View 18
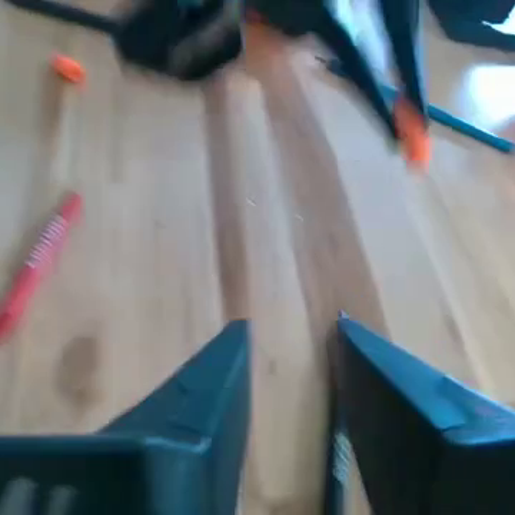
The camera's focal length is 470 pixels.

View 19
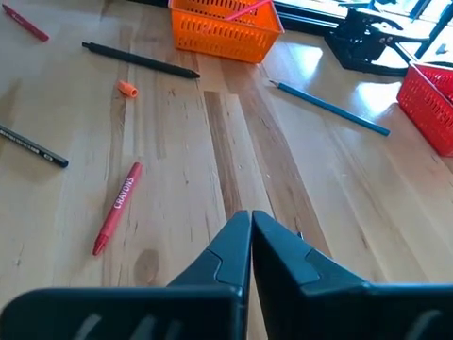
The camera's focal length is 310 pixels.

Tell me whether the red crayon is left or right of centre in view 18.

Left

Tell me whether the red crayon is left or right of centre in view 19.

Left

